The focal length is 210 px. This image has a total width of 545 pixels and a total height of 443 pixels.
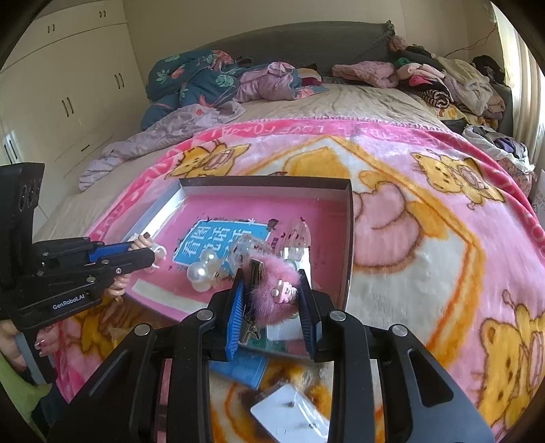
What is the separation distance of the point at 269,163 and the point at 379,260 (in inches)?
11.19

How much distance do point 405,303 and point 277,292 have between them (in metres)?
0.154

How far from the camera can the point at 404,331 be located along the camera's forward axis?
0.062 meters

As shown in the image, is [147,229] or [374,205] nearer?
[374,205]

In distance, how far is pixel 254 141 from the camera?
20.16 inches

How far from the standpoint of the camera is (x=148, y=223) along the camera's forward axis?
0.990 ft

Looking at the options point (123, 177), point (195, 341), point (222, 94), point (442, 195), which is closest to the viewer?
point (195, 341)

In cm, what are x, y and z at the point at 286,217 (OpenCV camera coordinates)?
(2.2, -0.8, 28.3)

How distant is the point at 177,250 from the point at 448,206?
0.414 m

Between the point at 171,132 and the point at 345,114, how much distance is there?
0.727 metres

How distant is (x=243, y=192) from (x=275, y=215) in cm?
7.6

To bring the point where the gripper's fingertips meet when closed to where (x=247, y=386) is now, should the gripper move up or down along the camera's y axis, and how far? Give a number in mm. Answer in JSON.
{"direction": "down", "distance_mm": 92}

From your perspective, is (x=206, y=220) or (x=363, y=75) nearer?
(x=206, y=220)

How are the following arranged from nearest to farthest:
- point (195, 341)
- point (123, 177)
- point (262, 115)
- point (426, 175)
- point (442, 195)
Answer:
point (195, 341) < point (442, 195) < point (426, 175) < point (123, 177) < point (262, 115)

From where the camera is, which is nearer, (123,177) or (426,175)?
(426,175)

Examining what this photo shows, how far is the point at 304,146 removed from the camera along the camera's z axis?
0.445 m

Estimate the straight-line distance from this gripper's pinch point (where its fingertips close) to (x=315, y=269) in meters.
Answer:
0.100

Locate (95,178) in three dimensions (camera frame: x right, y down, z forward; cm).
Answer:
(-85.0, -22.3, 73.4)

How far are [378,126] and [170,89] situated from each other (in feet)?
3.901

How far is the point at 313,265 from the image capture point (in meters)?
0.221

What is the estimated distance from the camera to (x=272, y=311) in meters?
0.095

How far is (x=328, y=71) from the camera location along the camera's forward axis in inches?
53.85

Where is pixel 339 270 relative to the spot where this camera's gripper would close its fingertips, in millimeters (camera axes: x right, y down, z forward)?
(72, 13, 80)

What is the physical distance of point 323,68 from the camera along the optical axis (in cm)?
136.7

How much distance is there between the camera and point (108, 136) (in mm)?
1705

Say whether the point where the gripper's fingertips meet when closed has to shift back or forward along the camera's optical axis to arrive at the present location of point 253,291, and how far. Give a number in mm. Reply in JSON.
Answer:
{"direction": "back", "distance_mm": 27}

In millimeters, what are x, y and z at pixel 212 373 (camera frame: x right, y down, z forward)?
(-52, 135, 149)
